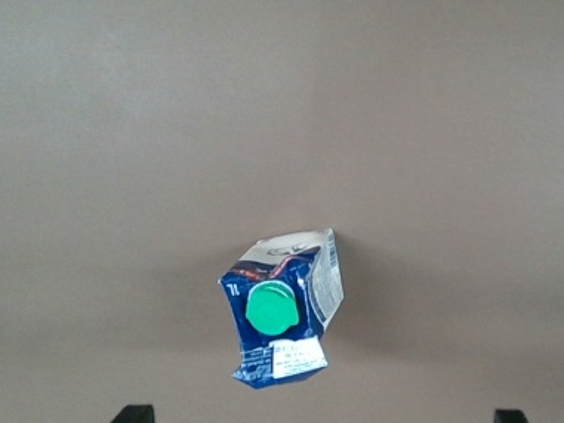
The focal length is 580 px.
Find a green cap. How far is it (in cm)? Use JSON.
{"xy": [270, 305], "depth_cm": 35.1}
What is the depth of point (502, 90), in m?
0.538
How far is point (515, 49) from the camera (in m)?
0.535
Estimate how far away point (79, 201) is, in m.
0.553
